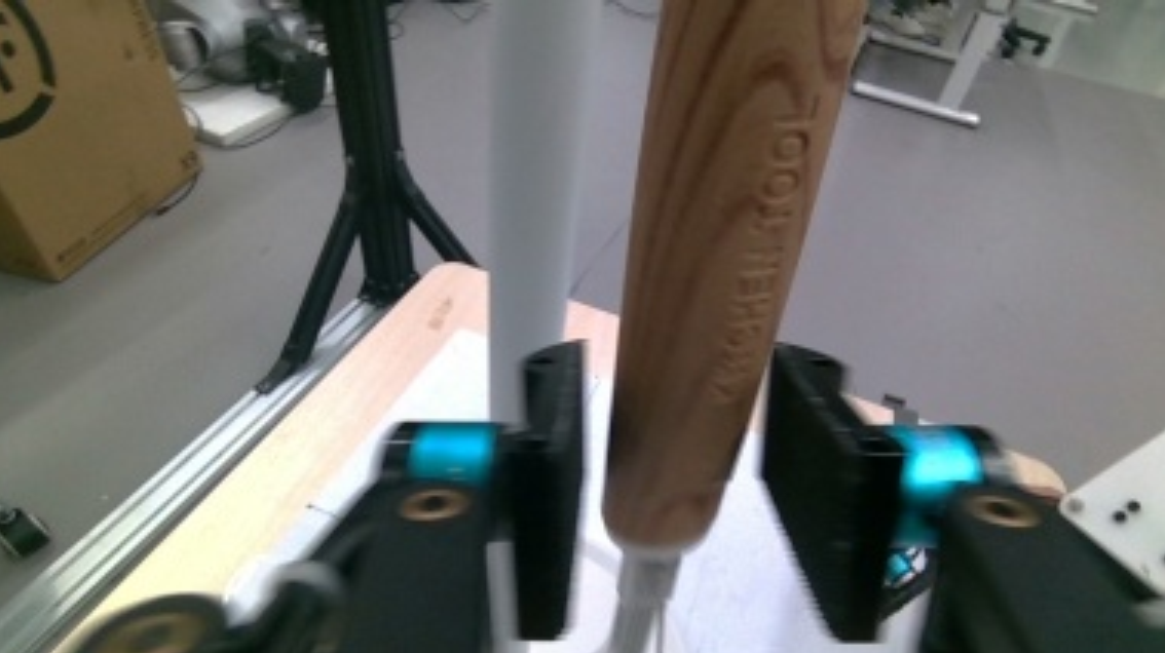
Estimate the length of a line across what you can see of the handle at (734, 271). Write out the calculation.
True size ~ 2.1 cm
Edge pixels: (630, 255), (791, 280)
Size in pixels = sqrt((791 - 630)**2 + (280 - 255)**2) = 163 px
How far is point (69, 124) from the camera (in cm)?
133.8
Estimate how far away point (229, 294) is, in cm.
143.3
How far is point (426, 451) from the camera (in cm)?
8.1
